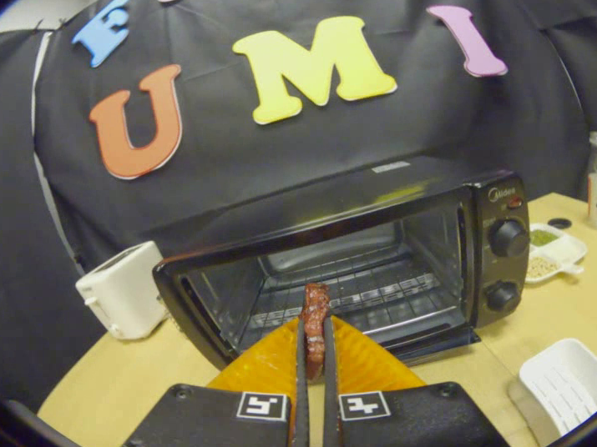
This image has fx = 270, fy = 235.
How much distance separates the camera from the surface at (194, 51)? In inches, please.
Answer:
It's about 20.6 in away.
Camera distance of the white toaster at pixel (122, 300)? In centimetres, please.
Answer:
The white toaster at pixel (122, 300) sits about 39.2 cm away.
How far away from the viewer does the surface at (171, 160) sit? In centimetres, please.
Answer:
The camera is 58.5 cm from the surface at (171, 160).
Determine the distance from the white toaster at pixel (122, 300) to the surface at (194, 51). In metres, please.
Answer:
About 0.692 m apart.
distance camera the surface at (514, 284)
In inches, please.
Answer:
About 7.3 in.
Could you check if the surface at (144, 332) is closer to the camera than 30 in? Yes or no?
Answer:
yes
